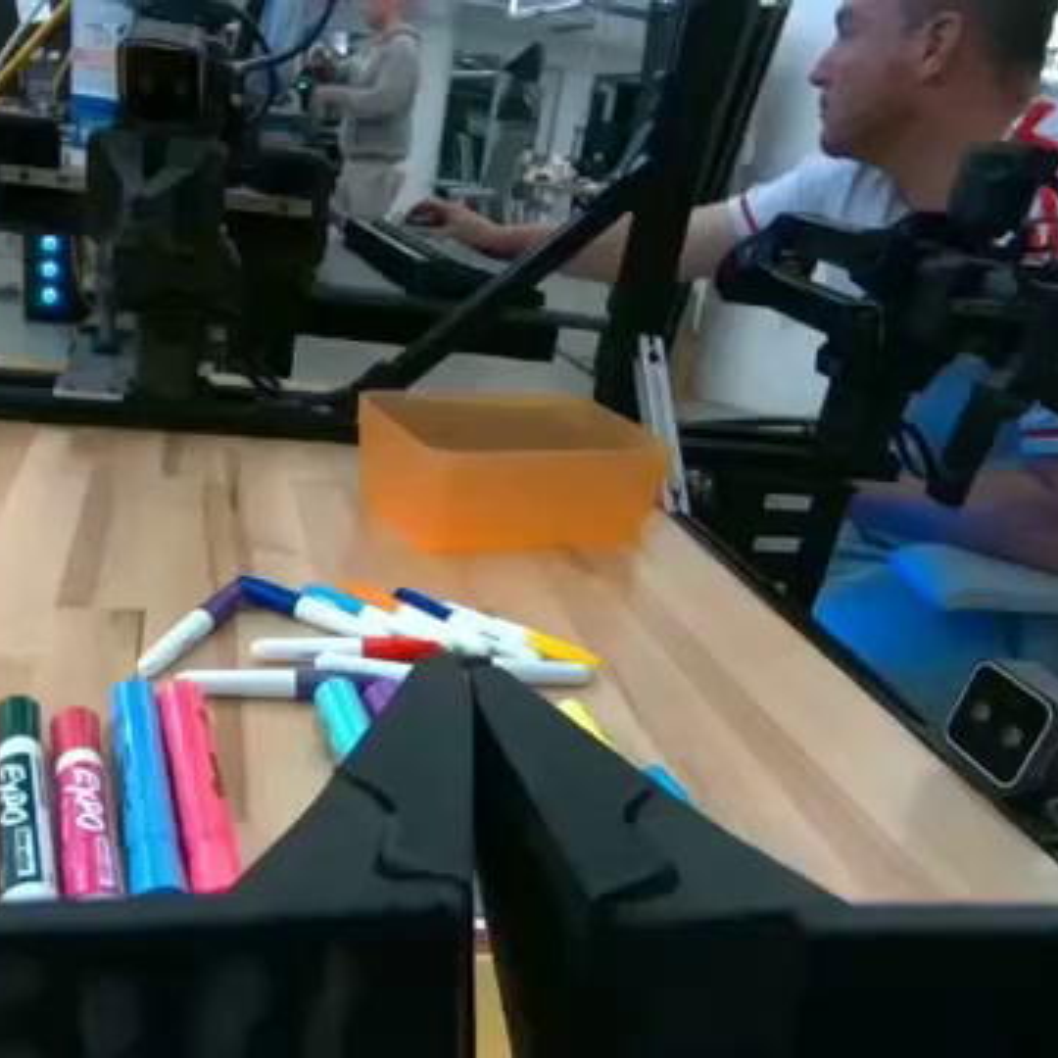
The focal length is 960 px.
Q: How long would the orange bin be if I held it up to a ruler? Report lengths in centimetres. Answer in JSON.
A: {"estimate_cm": 20.2}
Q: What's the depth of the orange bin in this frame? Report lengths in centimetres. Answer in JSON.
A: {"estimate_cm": 58.8}
